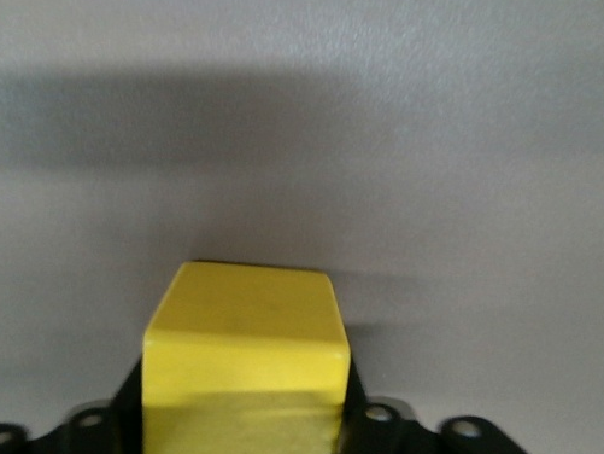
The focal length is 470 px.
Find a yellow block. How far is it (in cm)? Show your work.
Pixel: (246, 350)
Edges: (144, 375), (346, 375)
Size in pixels = 346 - 144 = 202 px
Physical size: about 5.0 cm
Depth = focal length * physical size / size in pixels = 470 * 5.0 / 202 = 11.6 cm
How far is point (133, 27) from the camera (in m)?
0.139
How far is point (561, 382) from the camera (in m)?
0.168
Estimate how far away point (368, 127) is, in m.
0.146
